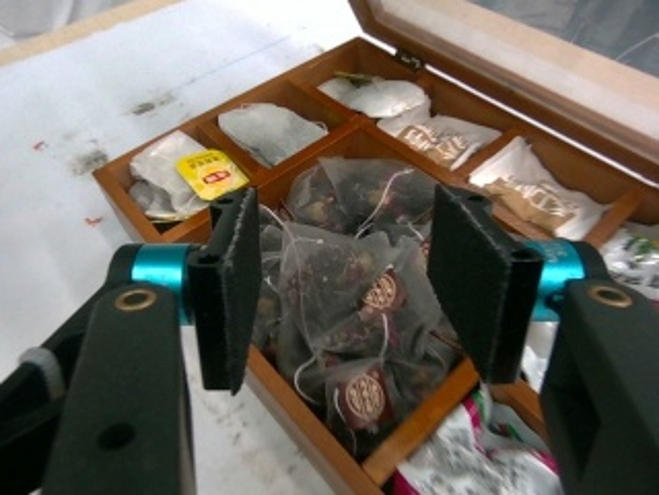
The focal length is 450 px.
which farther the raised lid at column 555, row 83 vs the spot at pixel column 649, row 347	The raised lid at column 555, row 83
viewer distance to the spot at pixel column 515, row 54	209 mm
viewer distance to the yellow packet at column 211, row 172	223 mm
